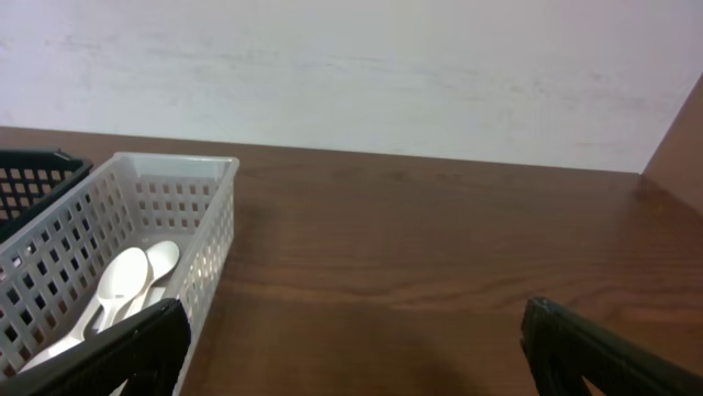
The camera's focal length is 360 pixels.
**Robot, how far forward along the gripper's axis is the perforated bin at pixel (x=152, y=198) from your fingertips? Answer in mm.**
around 258 millimetres

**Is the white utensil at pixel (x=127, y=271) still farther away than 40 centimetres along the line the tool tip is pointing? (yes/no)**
no

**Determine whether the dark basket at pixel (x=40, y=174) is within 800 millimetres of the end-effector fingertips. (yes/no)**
yes

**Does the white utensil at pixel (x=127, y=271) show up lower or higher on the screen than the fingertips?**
higher

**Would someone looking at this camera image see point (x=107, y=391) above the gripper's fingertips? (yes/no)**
no

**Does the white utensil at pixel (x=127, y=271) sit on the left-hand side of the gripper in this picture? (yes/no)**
yes

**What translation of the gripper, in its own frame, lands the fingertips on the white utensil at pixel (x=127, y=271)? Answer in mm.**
left by 194 millimetres / down by 117 millimetres / forward by 182 millimetres

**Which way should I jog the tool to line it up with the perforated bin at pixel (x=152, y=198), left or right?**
left

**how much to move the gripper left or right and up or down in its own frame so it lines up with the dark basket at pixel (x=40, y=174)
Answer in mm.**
left by 317 millimetres / down by 58 millimetres

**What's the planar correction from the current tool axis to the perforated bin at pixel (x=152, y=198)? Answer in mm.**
left by 204 millimetres / down by 82 millimetres

